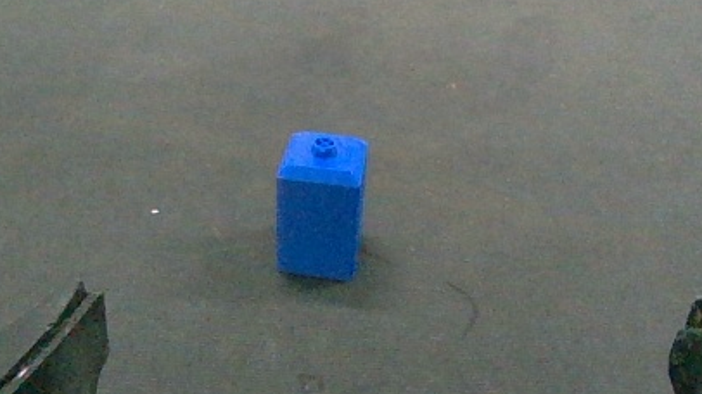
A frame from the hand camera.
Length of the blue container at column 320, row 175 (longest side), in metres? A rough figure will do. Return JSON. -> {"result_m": 0.08}
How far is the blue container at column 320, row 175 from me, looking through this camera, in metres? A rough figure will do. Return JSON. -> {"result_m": 0.37}
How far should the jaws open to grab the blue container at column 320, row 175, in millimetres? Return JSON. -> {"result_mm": 46}
